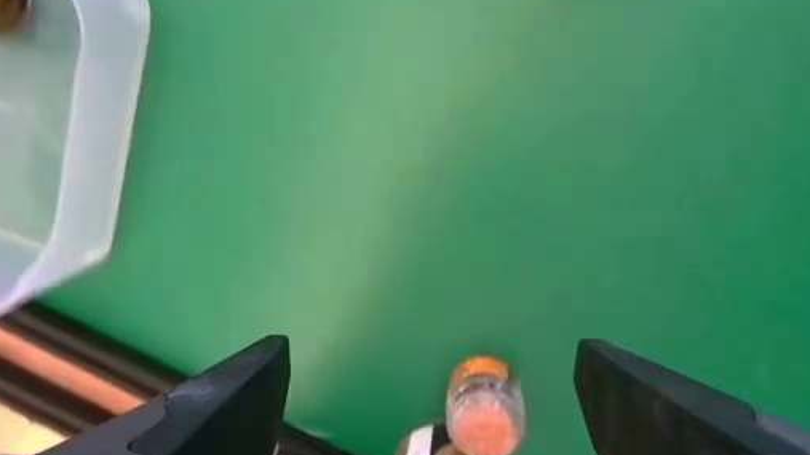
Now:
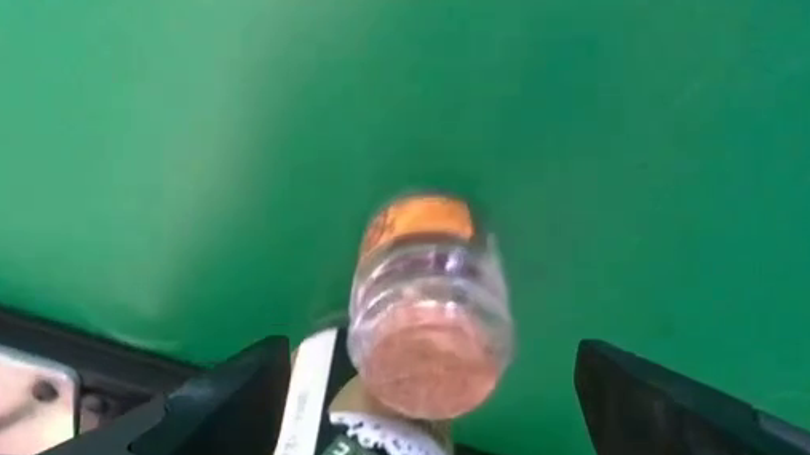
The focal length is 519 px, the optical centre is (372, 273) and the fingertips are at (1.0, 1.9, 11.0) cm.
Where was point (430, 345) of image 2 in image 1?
[485, 422]
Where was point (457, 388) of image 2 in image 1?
[497, 444]
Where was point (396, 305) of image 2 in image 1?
[469, 403]
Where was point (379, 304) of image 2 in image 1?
[461, 402]
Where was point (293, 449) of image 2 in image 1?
out of view
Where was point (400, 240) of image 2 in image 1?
[472, 375]
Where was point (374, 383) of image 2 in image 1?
[458, 440]
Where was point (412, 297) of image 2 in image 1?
[477, 399]
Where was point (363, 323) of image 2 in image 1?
[454, 410]
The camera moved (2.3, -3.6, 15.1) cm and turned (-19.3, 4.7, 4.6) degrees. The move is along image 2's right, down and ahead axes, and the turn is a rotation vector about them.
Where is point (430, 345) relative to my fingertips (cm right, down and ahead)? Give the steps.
In image 1: (485, 422)
Lens distortion: small
Corrected for the turn = (485, 422) rotated by (19.3, -4.7, -4.6) degrees = (442, 235)
Parallax in y = 235 - 345 = -110 px
Pixels from centre = 235 - 273 = -38 px
Depth = (focal length × move down - pixels from centre × move ahead) / parallax = (519 × (-3.6) - (-38) × 15.1) / (-110) = (-1868.4 - (-573.8)) / (-110) = -1294.6 / (-110) = 11.8 cm
Right of the camera = (x - centre x) × depth / focal length = (430 - 372) × 11.8 / 519 = 1.3 cm
Down from the camera = (y - centre y) × depth / focal length = (345 - 273) × 11.8 / 519 = 1.6 cm
From the fingertips = (right, down, depth) - fingertips = (1.3, 1.6, 11.8) - (1.0, 1.9, 11.0) = (0.3, -0.3, 0.8) cm
Between the fingers? maybe
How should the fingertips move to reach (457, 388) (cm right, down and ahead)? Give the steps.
In image 1: (497, 444)
Lens distortion: small
Corrected for the turn = (497, 444) rotated by (19.3, -4.7, -4.6) degrees = (453, 254)
Parallax in y = 254 - 388 = -134 px
Pixels from centre = 254 - 273 = -19 px
Depth = (focal length × move down - pixels from centre × move ahead) / parallax = (519 × (-3.6) - (-19) × 15.1) / (-134) = (-1868.4 - (-286.9)) / (-134) = -1581.5 / (-134) = 11.8 cm
Right of the camera = (x - centre x) × depth / focal length = (457 - 372) × 11.8 / 519 = 1.9 cm
Down from the camera = (y - centre y) × depth / focal length = (388 - 273) × 11.8 / 519 = 2.6 cm
From the fingertips = (right, down, depth) - fingertips = (1.9, 2.6, 11.8) - (1.0, 1.9, 11.0) = (0.9, 0.7, 0.8) cm
Between the fingers? maybe
